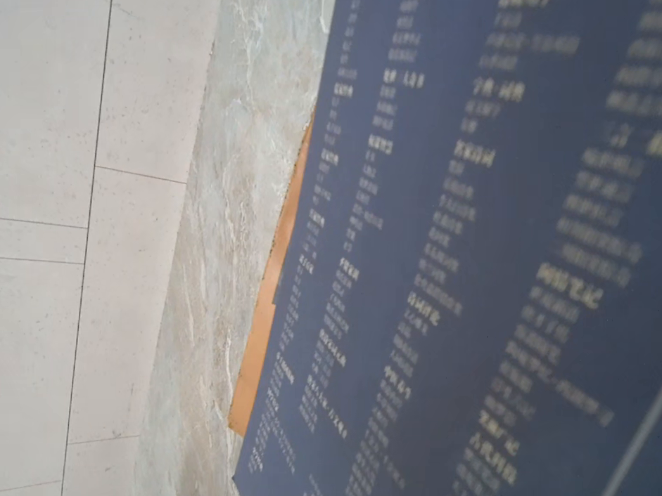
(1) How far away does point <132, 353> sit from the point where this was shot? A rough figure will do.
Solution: About 55 centimetres from the camera.
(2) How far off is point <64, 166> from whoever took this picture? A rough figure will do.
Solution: 45 centimetres, roughly.
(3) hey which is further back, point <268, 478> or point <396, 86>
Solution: Point <268, 478> is more distant.
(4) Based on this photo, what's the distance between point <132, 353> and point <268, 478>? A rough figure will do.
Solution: 41 centimetres or so.
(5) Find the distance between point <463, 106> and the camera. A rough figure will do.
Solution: Looks like 11 centimetres.
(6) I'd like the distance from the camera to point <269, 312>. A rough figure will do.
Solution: Around 20 centimetres.
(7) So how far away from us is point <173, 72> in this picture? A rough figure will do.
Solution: The depth is 45 centimetres.
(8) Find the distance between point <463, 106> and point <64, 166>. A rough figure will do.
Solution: Best guess: 43 centimetres.
